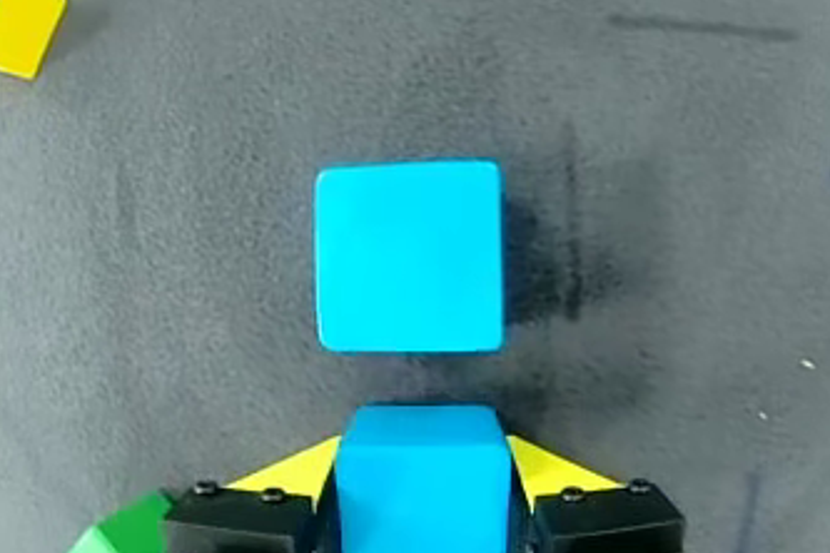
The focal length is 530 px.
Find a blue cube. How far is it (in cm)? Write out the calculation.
Pixel: (407, 232)
Edge pixels: (406, 164), (411, 351)
Size in the image = sqrt((411 - 406)^2 + (351 - 164)^2) = 187 px
True size ≈ 2.9 cm
Distance = focal length * true size / size in the image = 530 * 2.9 / 187 = 8.2 cm
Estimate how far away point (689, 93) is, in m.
0.107
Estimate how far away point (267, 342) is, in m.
0.115
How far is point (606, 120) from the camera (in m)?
0.109
